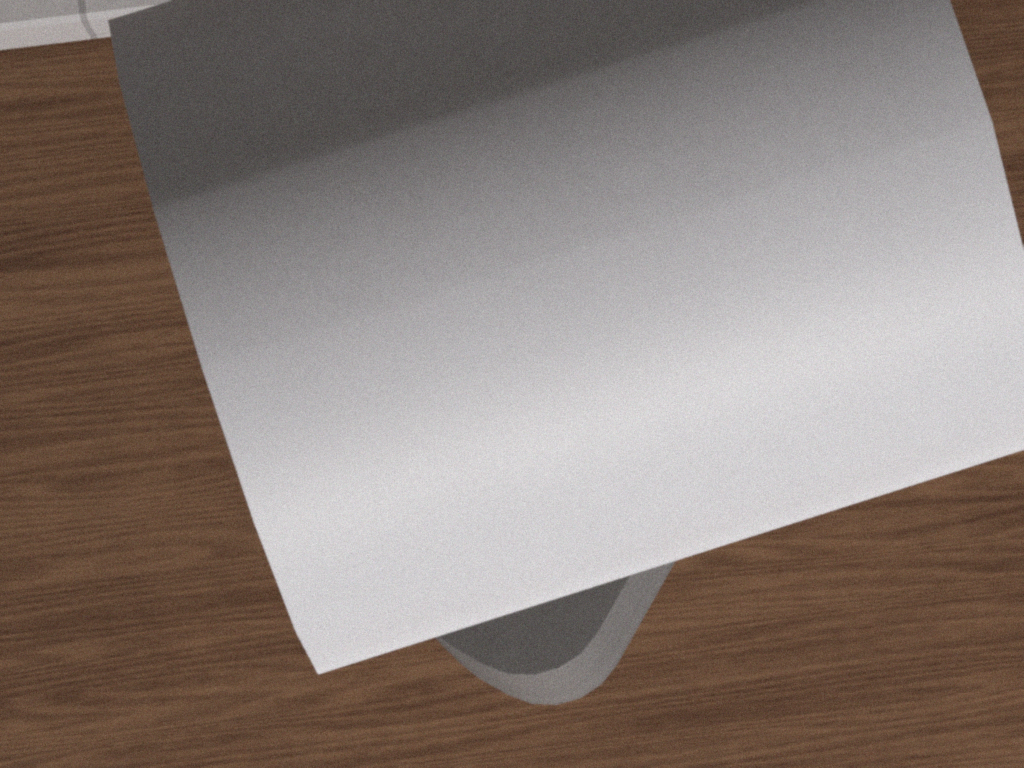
Based on this photo, what's the distance between the surface at 1010,634 and the surface at 347,571? A rough figure will do. Write numbers in words. one hundred forty-seven centimetres
Based on this photo, what's the distance between the surface at 447,172 and the surface at 250,43? A rough figure will do. Write numbers in words. four centimetres
Based on this photo, what's the distance between the surface at 160,280 and the surface at 936,653? A rough figure will do. Write numbers in words. fifty-two centimetres
The surface at 936,653 and the surface at 347,571: which is further from the camera? the surface at 936,653
The surface at 447,172 or the surface at 828,519, farther from camera? the surface at 828,519
